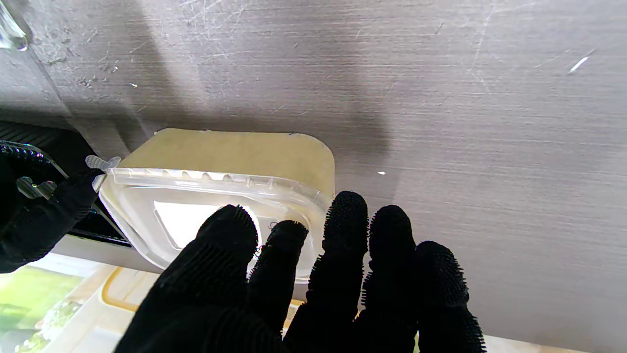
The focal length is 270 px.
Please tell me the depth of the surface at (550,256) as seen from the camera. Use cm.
21.8
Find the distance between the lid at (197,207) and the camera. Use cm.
16.7
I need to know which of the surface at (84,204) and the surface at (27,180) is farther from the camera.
surface at (27,180)
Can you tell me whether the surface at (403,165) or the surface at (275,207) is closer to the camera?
surface at (275,207)
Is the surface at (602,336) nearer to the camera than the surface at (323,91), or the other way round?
surface at (323,91)
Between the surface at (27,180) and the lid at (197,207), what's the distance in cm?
22.6
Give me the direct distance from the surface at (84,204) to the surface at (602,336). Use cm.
52.4
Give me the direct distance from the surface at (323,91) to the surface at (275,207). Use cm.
7.1
